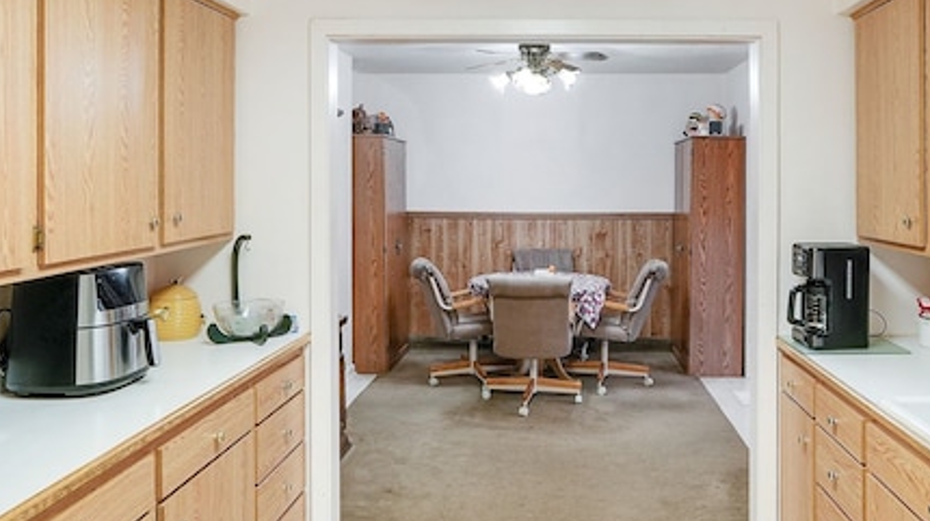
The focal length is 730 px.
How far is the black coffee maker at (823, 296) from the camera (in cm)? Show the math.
Edge pixels: (828, 242), (828, 349)
Real size ≈ 37.2 cm
Size in the image = 349 - 242 = 107 px
Depth = focal length × real size / size in the image = 730 × 37.2 / 107 = 253.8 cm
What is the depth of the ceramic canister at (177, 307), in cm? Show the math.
Edge pixels: (176, 281), (176, 341)
Real size ≈ 22.0 cm
Size in the image = 341 - 281 = 60 px
Depth = focal length × real size / size in the image = 730 × 22.0 / 60 = 267.7 cm
